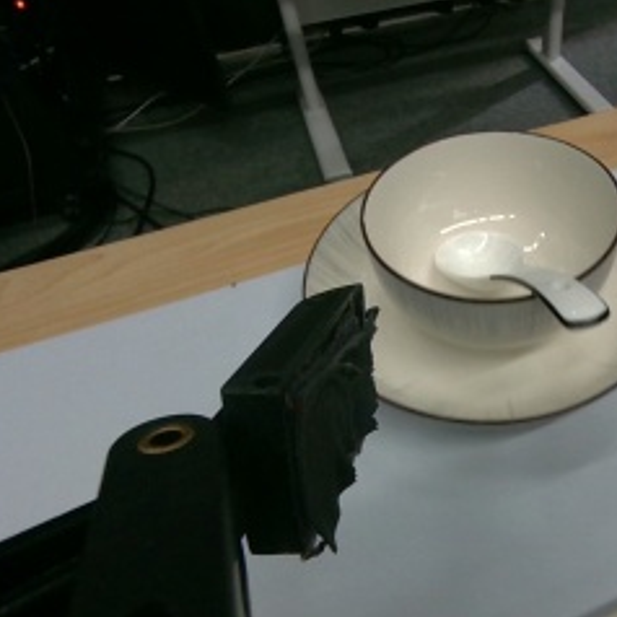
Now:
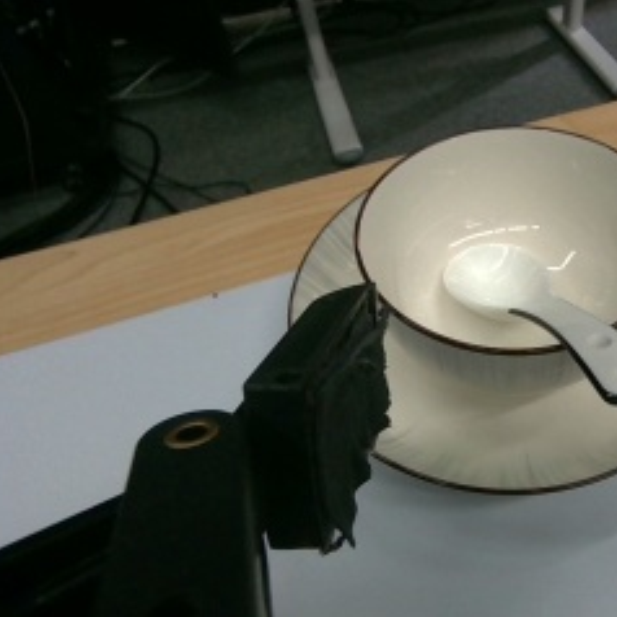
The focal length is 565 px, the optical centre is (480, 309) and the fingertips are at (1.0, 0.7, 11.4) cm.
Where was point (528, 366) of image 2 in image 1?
[507, 314]
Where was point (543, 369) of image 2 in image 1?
[519, 317]
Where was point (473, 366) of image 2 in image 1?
[461, 317]
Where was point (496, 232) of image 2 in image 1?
[479, 221]
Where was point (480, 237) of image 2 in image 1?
[465, 226]
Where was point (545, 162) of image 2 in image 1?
[518, 158]
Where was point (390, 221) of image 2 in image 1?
[390, 214]
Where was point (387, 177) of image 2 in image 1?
[383, 177]
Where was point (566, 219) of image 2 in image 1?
[537, 207]
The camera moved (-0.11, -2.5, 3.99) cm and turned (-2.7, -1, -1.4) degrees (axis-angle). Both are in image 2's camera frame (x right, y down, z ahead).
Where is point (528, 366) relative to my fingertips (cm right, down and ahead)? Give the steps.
In image 1: (507, 314)
Lens distortion: small
Corrected for the turn = (507, 314) rotated by (2.7, 1, 1.4) degrees = (517, 288)
Shift in y = 288 - 366 = -78 px
Pixels from centre = 288 - 309 = -21 px
Depth = (focal length * move down - pixels from centre * move ahead) / shift = (565 * (-2.5) - (-21) * 3.99) / (-78) = (-1412.5 - (-83.79)) / (-78) = -1328.71 / (-78) = 17.0 cm
Right of the camera = (x - centre x) * depth / focal length = (528 - 480) * 17.0 / 565 = 1.4 cm
Down from the camera = (y - centre y) * depth / focal length = (366 - 309) * 17.0 / 565 = 1.7 cm
From the fingertips = (right, down, depth) - fingertips = (1.4, 1.7, 17.0) - (1.0, 0.7, 11.4) = (0.4, 1.0, 5.6) cm
Would the fingertips close on that exact spot? no
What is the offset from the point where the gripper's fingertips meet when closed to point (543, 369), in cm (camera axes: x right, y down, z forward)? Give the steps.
In image 1: (519, 317)
Lens distortion: small
Corrected for the turn = (519, 317) rotated by (2.7, 1, 1.4) degrees = (529, 291)
Shift in y = 291 - 369 = -78 px
Pixels from centre = 291 - 309 = -18 px
Depth = (focal length * move down - pixels from centre * move ahead) / shift = (565 * (-2.5) - (-18) * 3.99) / (-78) = (-1412.5 - (-71.82)) / (-78) = -1340.68 / (-78) = 17.2 cm
Right of the camera = (x - centre x) * depth / focal length = (543 - 480) * 17.2 / 565 = 1.9 cm
Down from the camera = (y - centre y) * depth / focal length = (369 - 309) * 17.2 / 565 = 1.8 cm
From the fingertips = (right, down, depth) - fingertips = (1.9, 1.8, 17.2) - (1.0, 0.7, 11.4) = (0.9, 1.1, 5.8) cm
Would the fingertips close on that exact spot? no
